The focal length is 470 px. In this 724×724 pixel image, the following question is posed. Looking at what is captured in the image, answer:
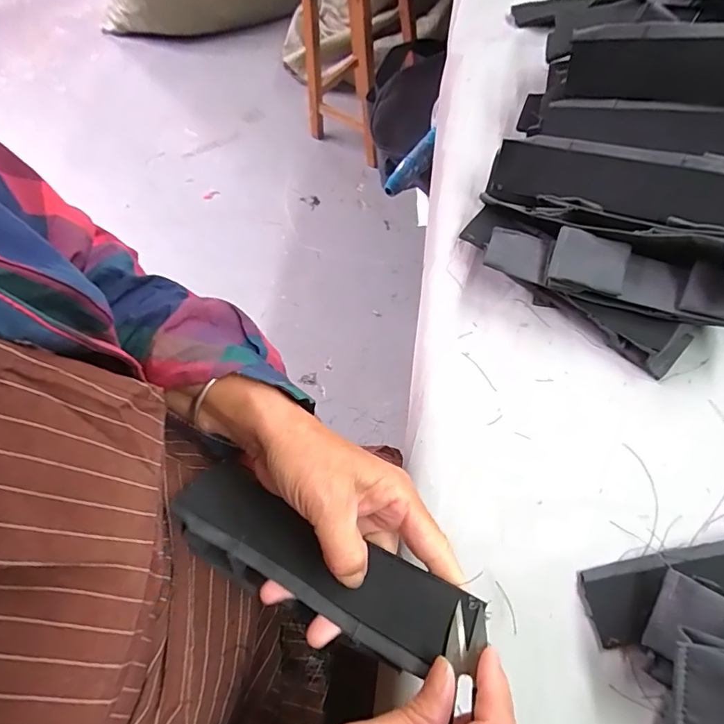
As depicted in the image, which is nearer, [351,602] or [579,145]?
[351,602]

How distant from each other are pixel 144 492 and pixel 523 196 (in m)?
0.355

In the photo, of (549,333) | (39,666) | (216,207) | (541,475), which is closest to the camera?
(39,666)

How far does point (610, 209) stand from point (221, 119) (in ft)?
6.265

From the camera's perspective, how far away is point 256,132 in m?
1.857

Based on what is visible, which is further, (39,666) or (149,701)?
(149,701)

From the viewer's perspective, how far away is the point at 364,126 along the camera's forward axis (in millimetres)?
1609

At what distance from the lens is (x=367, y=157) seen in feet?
5.402

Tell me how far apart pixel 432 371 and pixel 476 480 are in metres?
0.095

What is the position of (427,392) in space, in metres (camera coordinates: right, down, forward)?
(0.052, 0.026, 0.356)

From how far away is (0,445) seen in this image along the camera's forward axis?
0.161m

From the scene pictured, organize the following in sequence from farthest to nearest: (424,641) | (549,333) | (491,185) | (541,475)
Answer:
(491,185) > (549,333) > (541,475) > (424,641)

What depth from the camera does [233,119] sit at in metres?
1.931

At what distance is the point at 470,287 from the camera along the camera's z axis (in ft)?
1.309

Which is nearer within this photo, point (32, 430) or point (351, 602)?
point (32, 430)

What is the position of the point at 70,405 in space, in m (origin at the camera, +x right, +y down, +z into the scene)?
(-0.109, 0.018, 0.183)

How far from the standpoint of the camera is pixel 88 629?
170 millimetres

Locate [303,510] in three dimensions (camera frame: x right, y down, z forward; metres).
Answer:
(-0.028, 0.075, 0.226)

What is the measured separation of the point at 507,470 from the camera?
1.032 ft

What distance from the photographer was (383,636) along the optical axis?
8.60 inches

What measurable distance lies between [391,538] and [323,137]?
1708mm

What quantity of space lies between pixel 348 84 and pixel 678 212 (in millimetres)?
1788
